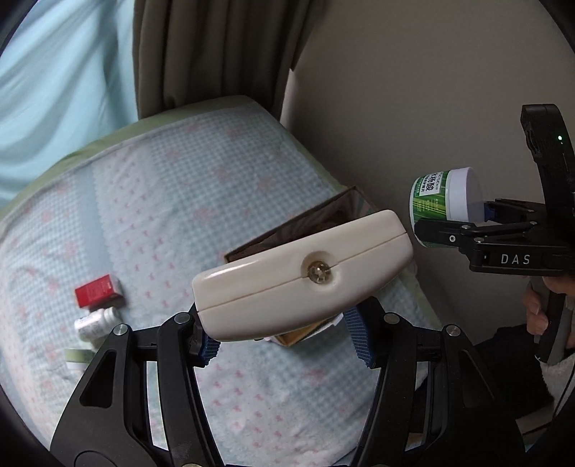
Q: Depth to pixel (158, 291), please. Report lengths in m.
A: around 0.358 metres
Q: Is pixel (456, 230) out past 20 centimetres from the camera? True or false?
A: false
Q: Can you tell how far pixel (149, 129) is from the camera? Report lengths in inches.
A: around 20.4 inches
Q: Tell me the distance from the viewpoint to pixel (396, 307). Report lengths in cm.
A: around 44.7 centimetres
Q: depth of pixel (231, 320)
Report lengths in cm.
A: around 6.2 centimetres
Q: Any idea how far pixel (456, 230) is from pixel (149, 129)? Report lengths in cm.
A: around 70.9 centimetres
